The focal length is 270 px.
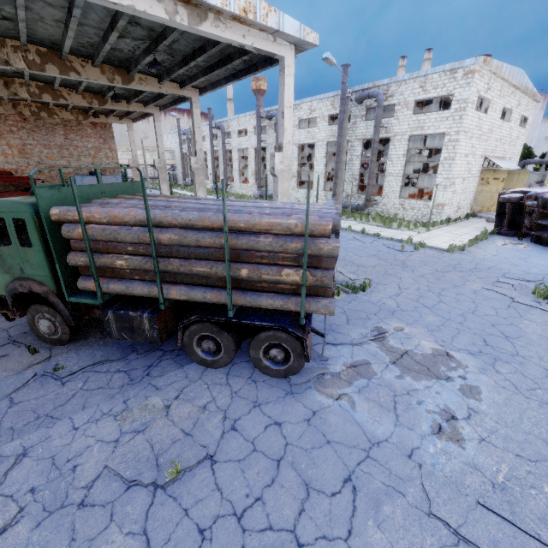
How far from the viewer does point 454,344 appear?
741 centimetres

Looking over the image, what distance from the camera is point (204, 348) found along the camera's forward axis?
6281mm

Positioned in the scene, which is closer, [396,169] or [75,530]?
[75,530]

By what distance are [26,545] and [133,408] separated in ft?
6.78

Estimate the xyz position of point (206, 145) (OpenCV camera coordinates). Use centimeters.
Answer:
(-1220, -2323, 4972)

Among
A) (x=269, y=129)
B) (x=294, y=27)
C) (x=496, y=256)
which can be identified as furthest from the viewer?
(x=269, y=129)

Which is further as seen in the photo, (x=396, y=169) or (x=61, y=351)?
(x=396, y=169)

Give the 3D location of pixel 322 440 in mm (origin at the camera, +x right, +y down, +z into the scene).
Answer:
(846, 2911, 4789)

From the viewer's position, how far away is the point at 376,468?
4.35m

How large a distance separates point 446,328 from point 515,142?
33.2 m

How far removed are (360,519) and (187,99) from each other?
1801 cm

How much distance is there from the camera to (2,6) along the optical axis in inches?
298

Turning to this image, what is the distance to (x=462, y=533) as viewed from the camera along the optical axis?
3557 millimetres

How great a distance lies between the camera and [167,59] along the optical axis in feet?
34.3

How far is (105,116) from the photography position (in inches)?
850

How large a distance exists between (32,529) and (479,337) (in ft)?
32.8

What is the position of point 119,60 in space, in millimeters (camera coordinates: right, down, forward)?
(-6125, -8467, 10859)

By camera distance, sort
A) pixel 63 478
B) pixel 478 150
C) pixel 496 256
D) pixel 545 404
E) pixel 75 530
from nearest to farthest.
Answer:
pixel 75 530 < pixel 63 478 < pixel 545 404 < pixel 496 256 < pixel 478 150

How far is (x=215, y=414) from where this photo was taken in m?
5.25

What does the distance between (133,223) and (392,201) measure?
25052 mm

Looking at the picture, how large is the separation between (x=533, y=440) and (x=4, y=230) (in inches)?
810

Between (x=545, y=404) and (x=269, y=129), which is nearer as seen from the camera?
(x=545, y=404)

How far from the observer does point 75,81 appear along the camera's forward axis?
13992mm
